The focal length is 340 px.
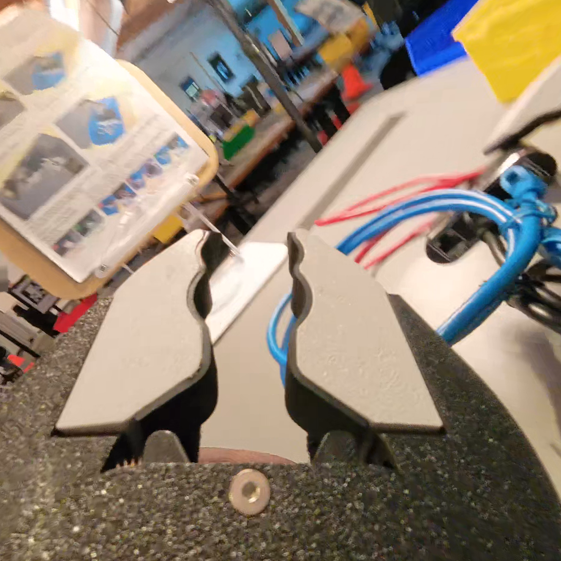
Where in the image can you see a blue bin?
(435, 48)

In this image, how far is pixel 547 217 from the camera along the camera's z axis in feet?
0.470

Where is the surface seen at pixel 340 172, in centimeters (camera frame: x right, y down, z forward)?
(10.0, -19.7, 60.1)

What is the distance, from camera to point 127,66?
1.624ft

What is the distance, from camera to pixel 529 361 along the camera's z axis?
22.3cm

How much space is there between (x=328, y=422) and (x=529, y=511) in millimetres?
32

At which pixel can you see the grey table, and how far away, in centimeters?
(537, 406), 20.5 centimeters

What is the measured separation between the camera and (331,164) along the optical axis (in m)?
0.658

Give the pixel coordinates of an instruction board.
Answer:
(53,127)

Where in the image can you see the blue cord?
(417, 206)

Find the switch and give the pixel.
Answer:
[523,162]

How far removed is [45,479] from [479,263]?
31.4cm

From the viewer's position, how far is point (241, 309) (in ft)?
1.569

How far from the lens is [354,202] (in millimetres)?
496

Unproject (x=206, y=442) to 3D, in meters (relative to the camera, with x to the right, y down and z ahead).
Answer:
(-0.076, 0.156, 0.342)

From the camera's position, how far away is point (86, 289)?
48.1cm

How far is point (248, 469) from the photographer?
0.178ft

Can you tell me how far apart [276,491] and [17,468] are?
42 mm

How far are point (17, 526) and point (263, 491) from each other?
0.036 m
